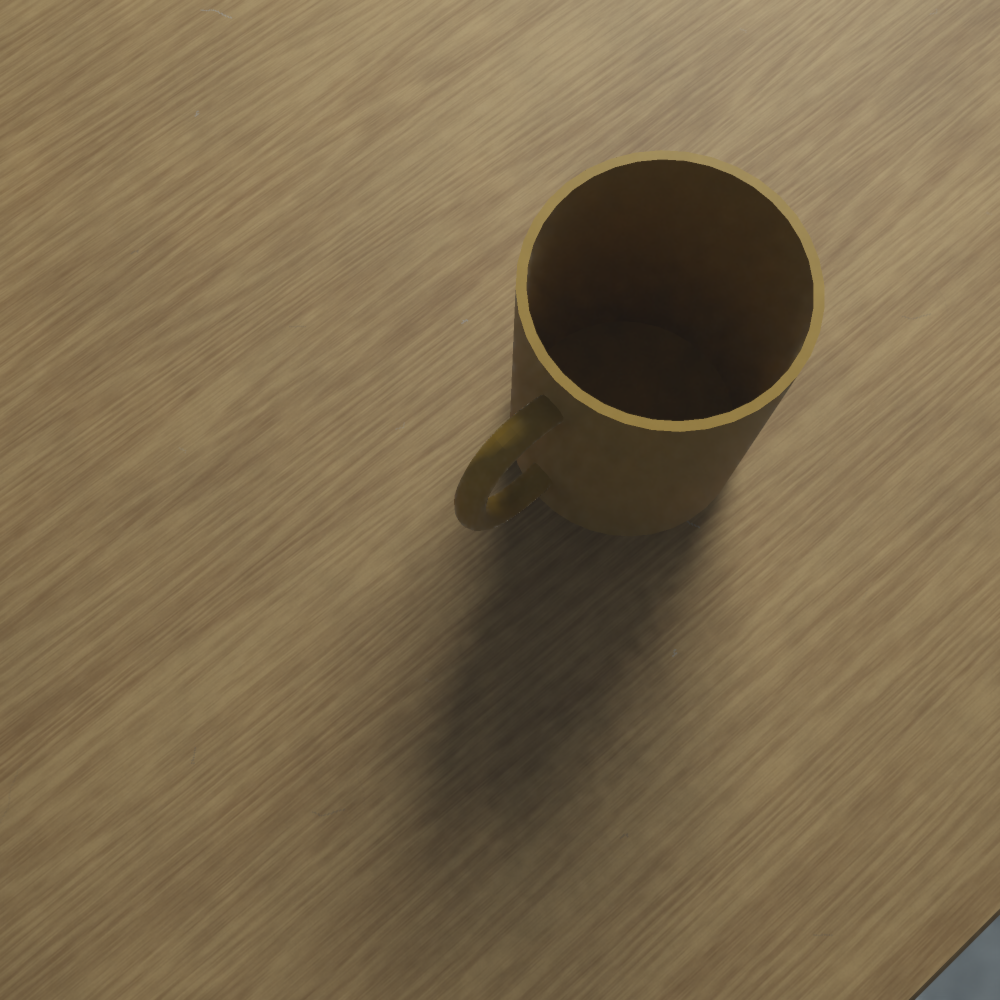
<question>The mug at column 650, row 337: more than 200 millimetres from the lens or not?</question>
<answer>yes</answer>
<question>Report the depth value at point column 614, row 420.</question>
<answer>It's 311 millimetres away.</answer>
<question>How much distance separates the camera from point column 842, row 139?</question>
<answer>Approximately 465 millimetres.</answer>
<question>What is the distance between the camera and point column 230, row 571?</question>
<answer>The depth is 414 millimetres.</answer>
<question>Need depth of point column 717, row 262 from the camera.</question>
<answer>Depth: 376 millimetres.</answer>
<question>Looking at this photo, what's the depth of point column 694, row 146?</question>
<answer>463 millimetres.</answer>
